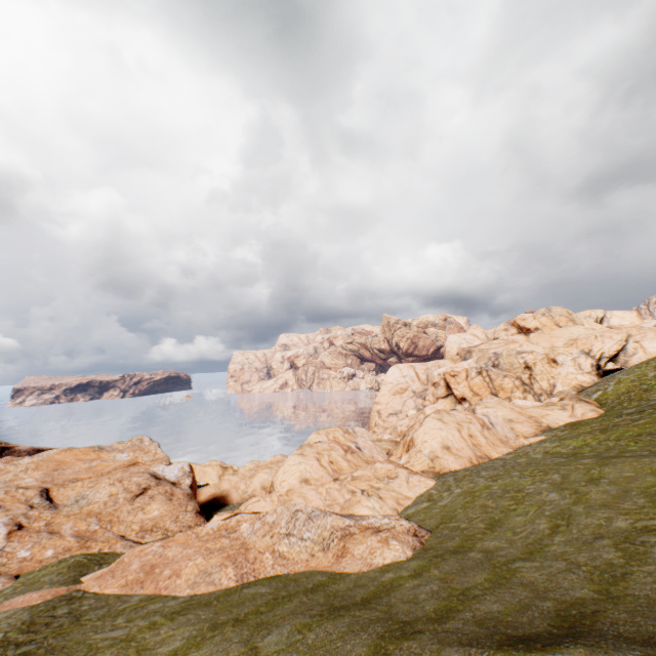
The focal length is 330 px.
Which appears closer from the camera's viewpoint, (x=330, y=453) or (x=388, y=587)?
(x=388, y=587)

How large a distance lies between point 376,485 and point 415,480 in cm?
358

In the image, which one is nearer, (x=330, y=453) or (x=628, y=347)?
(x=330, y=453)

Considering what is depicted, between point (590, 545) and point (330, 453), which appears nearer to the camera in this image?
point (590, 545)

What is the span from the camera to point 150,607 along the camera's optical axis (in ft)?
47.1

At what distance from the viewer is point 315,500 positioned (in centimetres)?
2502

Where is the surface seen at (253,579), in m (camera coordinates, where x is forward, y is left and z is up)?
(15.59, 3.53, -11.96)

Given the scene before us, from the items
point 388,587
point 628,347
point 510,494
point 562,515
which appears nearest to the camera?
point 388,587

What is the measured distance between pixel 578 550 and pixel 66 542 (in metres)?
31.7

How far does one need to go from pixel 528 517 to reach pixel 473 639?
12694mm

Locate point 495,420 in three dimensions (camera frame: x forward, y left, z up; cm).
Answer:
(4269, -2181, -1207)

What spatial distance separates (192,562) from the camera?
1702 cm

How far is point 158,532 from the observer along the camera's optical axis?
2842 cm

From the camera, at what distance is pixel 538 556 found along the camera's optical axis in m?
12.5

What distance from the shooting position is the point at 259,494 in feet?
136

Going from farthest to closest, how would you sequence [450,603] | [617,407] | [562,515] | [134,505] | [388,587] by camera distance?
[617,407] → [134,505] → [562,515] → [388,587] → [450,603]

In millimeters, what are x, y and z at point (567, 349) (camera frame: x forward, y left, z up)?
(72375, -52811, -4637)

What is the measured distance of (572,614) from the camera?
7793 mm

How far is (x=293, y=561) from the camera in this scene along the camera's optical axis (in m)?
16.6

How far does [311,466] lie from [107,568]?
57.7ft

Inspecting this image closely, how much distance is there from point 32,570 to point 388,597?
25057mm

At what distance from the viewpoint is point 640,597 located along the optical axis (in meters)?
8.20

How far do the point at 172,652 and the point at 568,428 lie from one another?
45.5 meters
